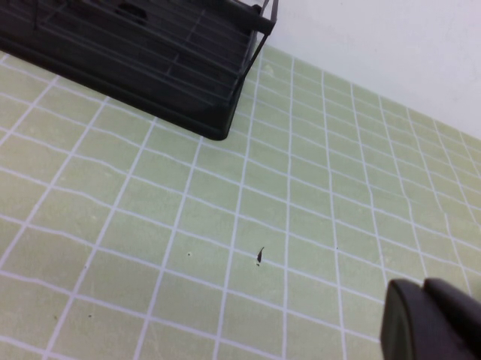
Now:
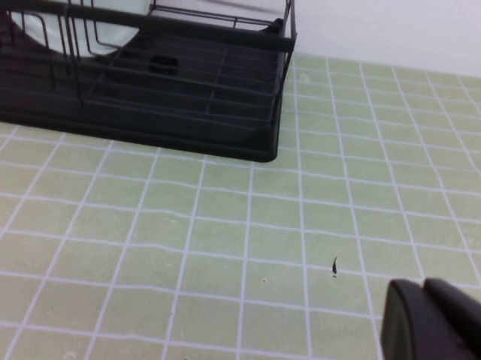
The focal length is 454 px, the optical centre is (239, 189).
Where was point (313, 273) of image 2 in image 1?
[239, 257]
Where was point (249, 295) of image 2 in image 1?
[171, 265]
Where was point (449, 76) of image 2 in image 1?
[398, 107]
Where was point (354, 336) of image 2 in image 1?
[264, 325]
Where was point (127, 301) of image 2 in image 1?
[39, 244]
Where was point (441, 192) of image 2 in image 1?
[370, 209]
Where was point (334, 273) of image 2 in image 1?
[258, 262]
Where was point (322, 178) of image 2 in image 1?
[266, 169]
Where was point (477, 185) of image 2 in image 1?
[403, 211]
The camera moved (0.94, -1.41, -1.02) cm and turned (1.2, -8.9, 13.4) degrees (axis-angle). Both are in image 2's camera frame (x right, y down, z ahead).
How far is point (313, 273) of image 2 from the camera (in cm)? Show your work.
Same point in image 1: (239, 257)
Lens distortion: small
Corrected for the turn = (239, 257) rotated by (-1.2, 8.9, -13.4) degrees = (327, 258)
Shift in y = 258 − 273 = -15 px
Pixels from centre = 258 − 189 = 69 px
Depth = (focal length × move down − pixels from centre × move ahead) ÷ shift = (454 × (-1.41) − 69 × (-1.02)) ÷ (-15) = (-640.14 − (-70.38)) ÷ (-15) = -569.76 ÷ (-15) = 38.0 cm
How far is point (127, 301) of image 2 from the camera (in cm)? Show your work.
Same point in image 1: (39, 244)
Lens distortion: small
Corrected for the turn = (39, 244) rotated by (-1.2, 8.9, -13.4) degrees = (135, 285)
Shift in y = 285 − 301 = -16 px
Pixels from centre = 285 − 189 = 96 px
Depth = (focal length × move down − pixels from centre × move ahead) ÷ shift = (454 × (-1.41) − 96 × (-1.02)) ÷ (-16) = (-640.14 − (-97.92)) ÷ (-16) = -542.22 ÷ (-16) = 33.9 cm
